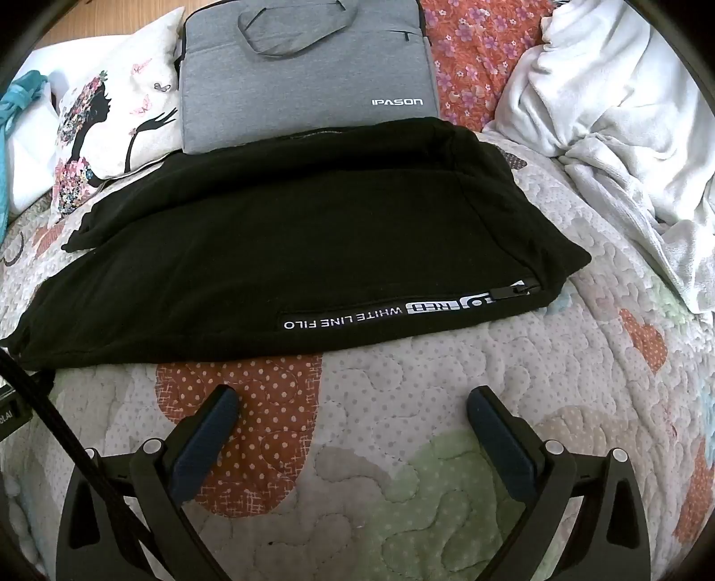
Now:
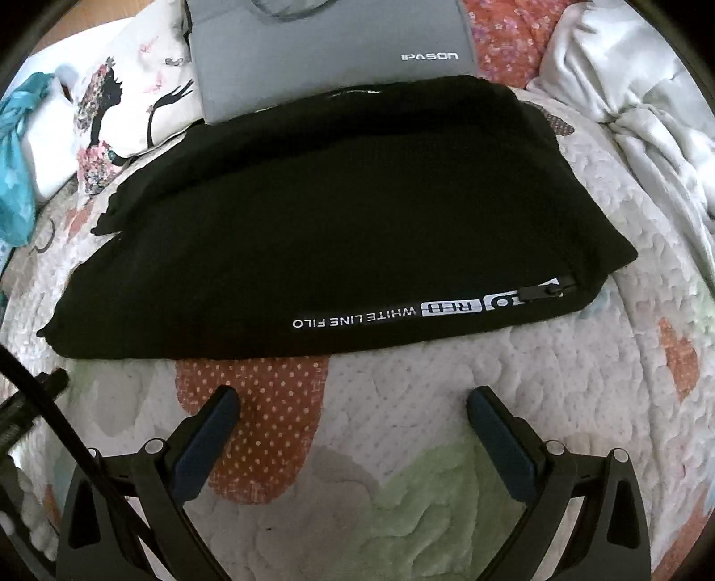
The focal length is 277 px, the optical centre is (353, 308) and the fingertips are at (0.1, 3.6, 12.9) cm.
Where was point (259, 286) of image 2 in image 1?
[247, 294]
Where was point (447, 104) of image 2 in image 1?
[414, 143]
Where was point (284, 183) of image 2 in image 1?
[265, 206]
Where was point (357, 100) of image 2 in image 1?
[330, 140]
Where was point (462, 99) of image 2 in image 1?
[427, 139]
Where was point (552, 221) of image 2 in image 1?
[511, 236]
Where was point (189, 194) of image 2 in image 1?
[168, 213]
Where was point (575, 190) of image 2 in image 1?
[530, 211]
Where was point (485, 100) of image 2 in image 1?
[447, 140]
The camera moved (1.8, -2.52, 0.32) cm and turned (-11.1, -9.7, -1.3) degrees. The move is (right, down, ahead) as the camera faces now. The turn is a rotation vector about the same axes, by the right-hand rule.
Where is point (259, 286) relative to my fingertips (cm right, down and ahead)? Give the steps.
In image 1: (247, 294)
Lens distortion: small
Corrected for the turn = (247, 294) rotated by (11.1, 9.7, 1.3) degrees = (297, 239)
Shift in y = 239 - 286 = -47 px
Pixels from centre = 239 - 308 = -69 px
Depth = (focal length · move down - pixels from centre · move ahead) / shift = (277 · (-2.52) - (-69) · 0.32) / (-47) = (-698.04 - (-22.08)) / (-47) = -675.96 / (-47) = 14.4 cm
Right of the camera ≈ -5.1 cm
Down from the camera ≈ -1.2 cm
From the fingertips = (right, down, depth) - fingertips = (-5.1, -1.2, 14.4) - (0.1, 3.6, 12.9) = (-5.2, -4.8, 1.5) cm
Would the fingertips close on that exact spot? no
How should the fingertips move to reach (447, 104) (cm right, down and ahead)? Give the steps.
In image 1: (414, 143)
Lens distortion: too large to triangulate
Depth by eye ≈ 16.3 cm
Right of the camera ≈ 7.4 cm
Down from the camera ≈ -15.9 cm
From the fingertips = (right, down, depth) - fingertips = (7.4, -15.9, 16.3) - (0.1, 3.6, 12.9) = (7.3, -19.5, 3.4) cm
Would the fingertips close on that exact spot? no
